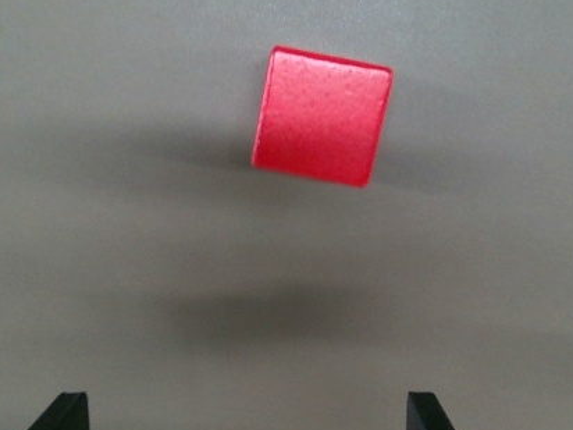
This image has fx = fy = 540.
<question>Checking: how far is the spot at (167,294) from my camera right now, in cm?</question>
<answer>approximately 28.5 cm</answer>
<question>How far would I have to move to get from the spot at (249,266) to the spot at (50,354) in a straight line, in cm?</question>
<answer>approximately 12.1 cm</answer>
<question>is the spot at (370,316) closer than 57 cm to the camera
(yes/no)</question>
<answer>yes</answer>
